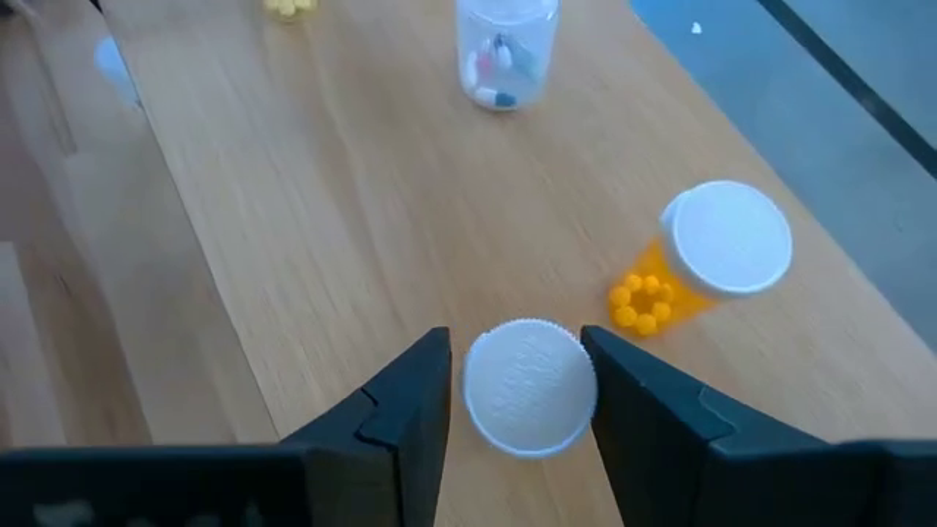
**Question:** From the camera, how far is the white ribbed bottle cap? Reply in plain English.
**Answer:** The white ribbed bottle cap sits about 9.1cm away.

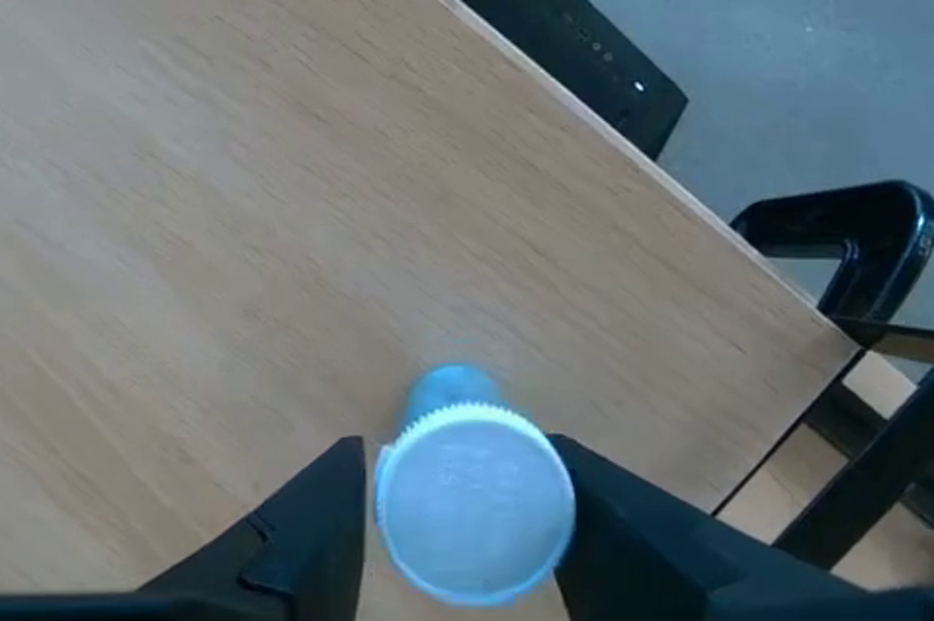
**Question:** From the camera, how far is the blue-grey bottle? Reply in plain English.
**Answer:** The blue-grey bottle sits about 8.1cm away.

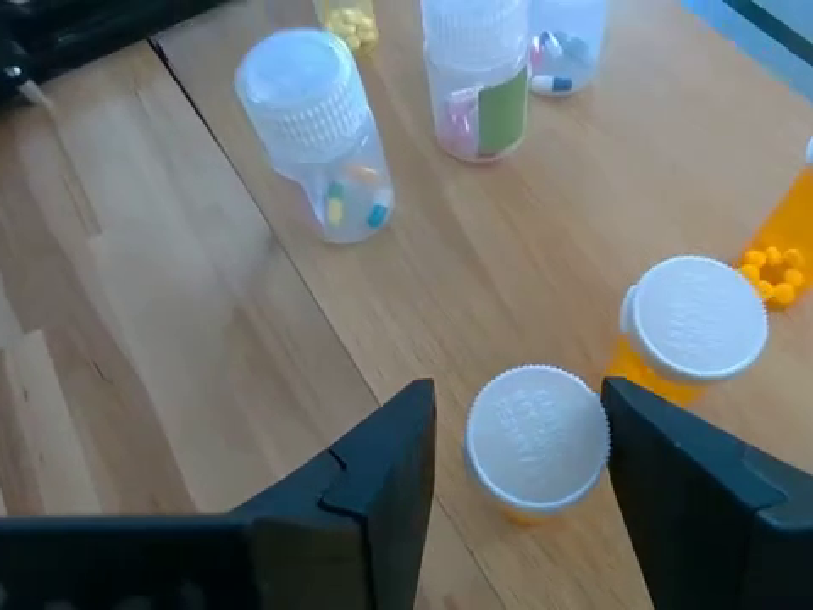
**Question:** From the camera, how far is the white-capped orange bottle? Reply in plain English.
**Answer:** The white-capped orange bottle sits about 9.5cm away.

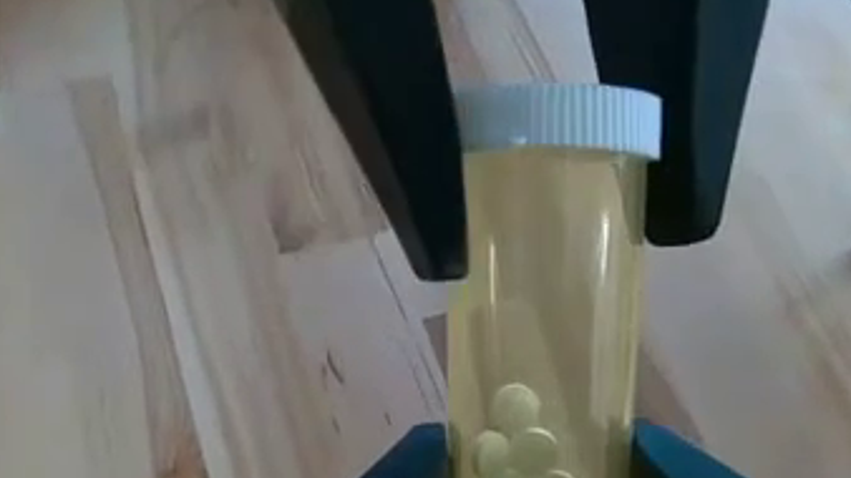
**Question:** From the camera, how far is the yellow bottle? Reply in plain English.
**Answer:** The yellow bottle sits about 9.5cm away.

